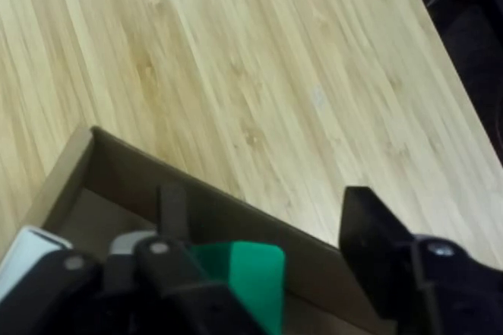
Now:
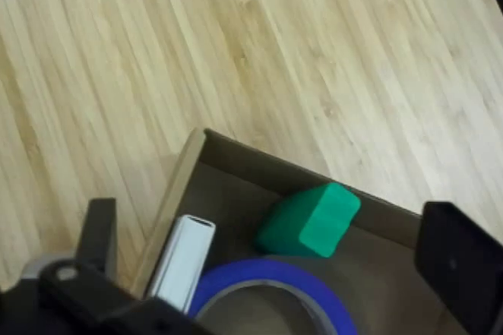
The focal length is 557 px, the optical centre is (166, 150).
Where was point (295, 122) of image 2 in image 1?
[209, 149]
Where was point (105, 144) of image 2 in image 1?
out of view
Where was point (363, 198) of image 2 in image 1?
[290, 245]
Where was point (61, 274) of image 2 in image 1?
on the gripper
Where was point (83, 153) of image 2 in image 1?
out of view
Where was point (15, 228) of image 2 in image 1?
out of view
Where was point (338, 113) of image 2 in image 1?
[263, 142]
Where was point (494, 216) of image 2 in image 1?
hidden
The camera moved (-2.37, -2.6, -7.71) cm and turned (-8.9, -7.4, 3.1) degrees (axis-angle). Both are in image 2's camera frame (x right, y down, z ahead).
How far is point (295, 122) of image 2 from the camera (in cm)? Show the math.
In image 1: (209, 149)
Lens distortion: small
Without the rotation = (209, 149) rotated by (8.9, 7.4, -3.1) degrees = (281, 56)
Disparity in y = 56 − 122 = -66 px
Pixels from centre = 56 − 150 = -94 px
Depth = (focal length × move down − pixels from centre × move ahead) ÷ disparity = (557 × (-2.6) − (-94) × (-7.71)) ÷ (-66) = (-1448.2 − 724.74) ÷ (-66) = -2172.94 ÷ (-66) = 32.9 cm
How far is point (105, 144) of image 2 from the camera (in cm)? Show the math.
In image 1: out of view, so can't triangulate
Depth ≈ 32.2 cm
